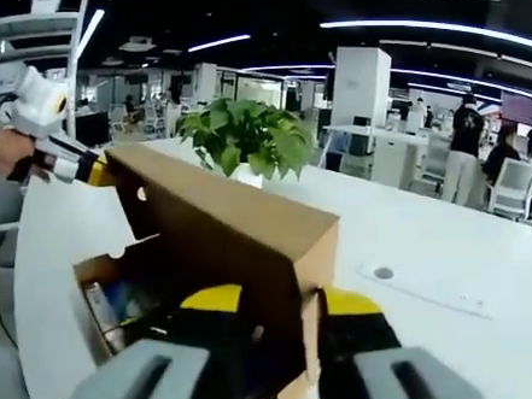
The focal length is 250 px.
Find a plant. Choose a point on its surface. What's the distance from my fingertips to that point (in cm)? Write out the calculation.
Where the fingertips would meet: at (301, 271), depth: about 12.8 cm
Plant: at (262, 135), depth: about 64.5 cm
Ahead = object depth - fingertip depth = 64.5 - 12.8 = 51.7 cm
Right of the fingertips: about -5.6 cm
Down from the fingertips: about -13.8 cm
Total distance = sqrt(ahead^2 + right^2 + down^2) = sqrt(51.7^2 + (-5.6)^2 + (-13.8)^2) = 53.8 cm
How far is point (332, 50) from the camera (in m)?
5.491
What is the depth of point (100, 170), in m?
0.258
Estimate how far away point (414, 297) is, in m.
0.360
